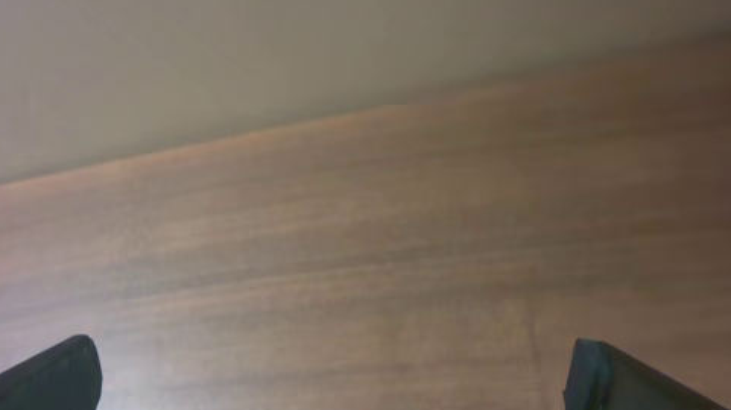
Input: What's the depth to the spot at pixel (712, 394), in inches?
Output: 13.0 inches
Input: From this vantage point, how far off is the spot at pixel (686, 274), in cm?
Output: 38.6 centimetres
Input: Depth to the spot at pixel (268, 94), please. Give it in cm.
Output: 60.6 centimetres
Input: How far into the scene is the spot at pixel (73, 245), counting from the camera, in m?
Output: 0.554 metres
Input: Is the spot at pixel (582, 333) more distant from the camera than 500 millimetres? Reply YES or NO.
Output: NO
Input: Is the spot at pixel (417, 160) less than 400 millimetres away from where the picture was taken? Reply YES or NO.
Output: NO
